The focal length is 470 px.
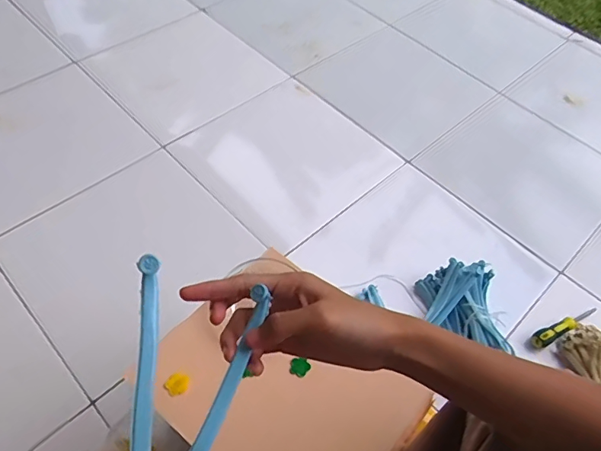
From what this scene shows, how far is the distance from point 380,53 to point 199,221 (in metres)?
0.926

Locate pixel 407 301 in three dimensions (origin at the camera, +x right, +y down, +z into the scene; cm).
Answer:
(19.9, 14.1, 87.0)

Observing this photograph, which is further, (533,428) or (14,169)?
(14,169)

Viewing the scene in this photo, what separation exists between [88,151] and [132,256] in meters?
0.269

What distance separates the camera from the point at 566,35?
134.5 cm

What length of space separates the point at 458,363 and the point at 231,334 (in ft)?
0.517

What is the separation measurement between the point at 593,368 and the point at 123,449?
0.735 meters

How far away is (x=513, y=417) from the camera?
0.319 m

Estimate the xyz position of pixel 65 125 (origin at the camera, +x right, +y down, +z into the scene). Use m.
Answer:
(-0.531, -0.226, 1.073)

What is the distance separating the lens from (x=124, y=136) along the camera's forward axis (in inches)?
40.75

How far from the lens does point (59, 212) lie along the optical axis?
92.2cm

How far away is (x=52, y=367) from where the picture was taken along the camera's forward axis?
2.779 feet

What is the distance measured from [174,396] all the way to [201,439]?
0.237 metres

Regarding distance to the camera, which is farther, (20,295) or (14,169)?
(14,169)

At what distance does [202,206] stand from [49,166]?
356mm

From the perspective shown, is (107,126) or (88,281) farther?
(107,126)

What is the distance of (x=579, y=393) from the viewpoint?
31.3 cm

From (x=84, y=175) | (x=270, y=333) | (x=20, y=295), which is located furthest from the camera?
(x=84, y=175)

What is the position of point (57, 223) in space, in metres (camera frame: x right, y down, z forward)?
(-0.470, -0.004, 0.920)

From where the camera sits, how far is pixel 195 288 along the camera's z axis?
32.3cm

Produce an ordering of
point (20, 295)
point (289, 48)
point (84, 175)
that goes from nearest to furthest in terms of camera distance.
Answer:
1. point (20, 295)
2. point (84, 175)
3. point (289, 48)

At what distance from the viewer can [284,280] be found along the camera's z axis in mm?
327

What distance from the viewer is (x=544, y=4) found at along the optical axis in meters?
1.908
